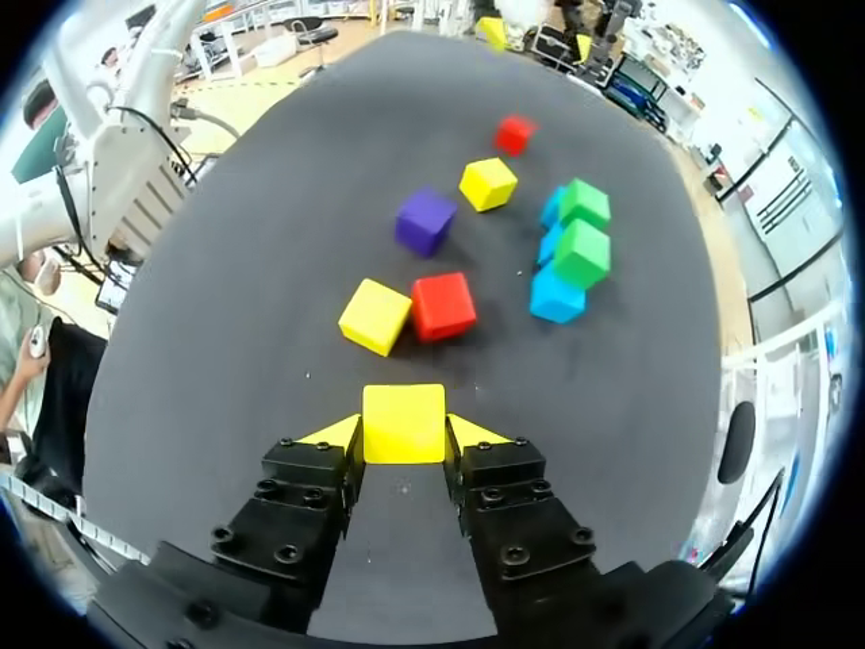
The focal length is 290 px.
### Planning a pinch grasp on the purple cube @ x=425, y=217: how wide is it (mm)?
About 33 mm

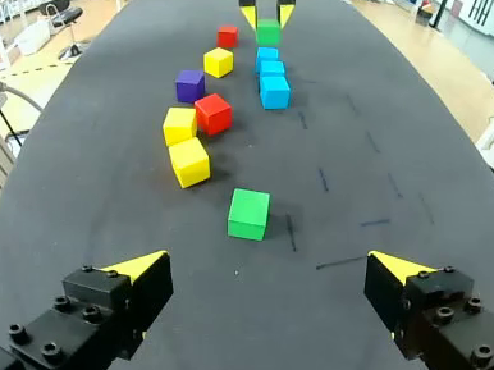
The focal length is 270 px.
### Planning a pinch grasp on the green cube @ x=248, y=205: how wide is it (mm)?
About 30 mm

